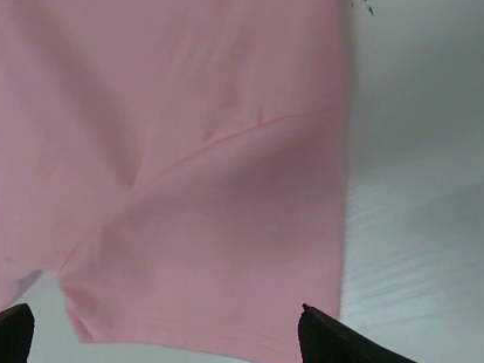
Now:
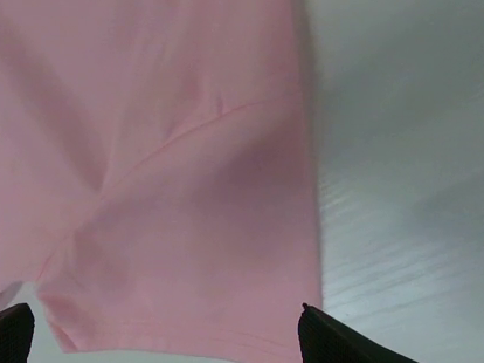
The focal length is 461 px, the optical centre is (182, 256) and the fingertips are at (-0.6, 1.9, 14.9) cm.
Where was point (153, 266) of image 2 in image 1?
[177, 263]
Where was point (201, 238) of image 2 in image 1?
[227, 238]
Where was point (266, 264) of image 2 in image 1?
[288, 266]
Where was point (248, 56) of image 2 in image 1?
[292, 70]
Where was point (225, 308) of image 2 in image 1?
[243, 308]
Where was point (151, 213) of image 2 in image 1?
[180, 212]
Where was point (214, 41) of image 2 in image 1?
[260, 53]
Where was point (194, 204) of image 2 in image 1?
[224, 205]
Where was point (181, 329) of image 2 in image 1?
[198, 326]
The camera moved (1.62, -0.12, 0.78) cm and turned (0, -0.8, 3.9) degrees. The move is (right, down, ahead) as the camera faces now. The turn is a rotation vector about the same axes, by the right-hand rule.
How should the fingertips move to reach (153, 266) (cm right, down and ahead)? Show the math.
Match in image 1: (177, 263)
Lens distortion: small
Corrected for the turn = (177, 263) rotated by (0, 0.8, -3.9) degrees = (184, 263)
Disparity in x = 184 - 153 = 31 px
Pixels from centre = 184 - 182 = 2 px
Depth = (focal length * move right - pixels from centre * move ahead) / disparity = (461 * 1.62 - 2 * 0.78) / 31 = (746.82 - 1.56) / 31 = 745.26 / 31 = 24.0 cm
Right of the camera = (x - centre x) * depth / focal length = (153 - 182) * 24.0 / 461 = -1.5 cm
Down from the camera = (y - centre y) * depth / focal length = (266 - 256) * 24.0 / 461 = 0.5 cm
Offset = (right, down, depth) - fingertips = (-1.5, 0.5, 24.0) - (-0.6, 1.9, 14.9) = (-0.9, -1.4, 9.1) cm
Would closing now pinch that exact spot? no
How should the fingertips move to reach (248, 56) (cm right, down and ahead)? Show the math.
Match in image 1: (292, 70)
Lens distortion: small
Corrected for the turn = (292, 70) rotated by (0, 0.8, -3.9) degrees = (286, 62)
Disparity in x = 286 - 248 = 38 px
Pixels from centre = 286 - 182 = 104 px
Depth = (focal length * move right - pixels from centre * move ahead) / disparity = (461 * 1.62 - 104 * 0.78) / 38 = (746.82 - 81.12) / 38 = 665.7 / 38 = 17.5 cm
Right of the camera = (x - centre x) * depth / focal length = (248 - 182) * 17.5 / 461 = 2.5 cm
Down from the camera = (y - centre y) * depth / focal length = (56 - 256) * 17.5 / 461 = -7.6 cm
Offset = (right, down, depth) - fingertips = (2.5, -7.6, 17.5) - (-0.6, 1.9, 14.9) = (3.1, -9.5, 2.6) cm
Would closing now pinch that exact spot? no
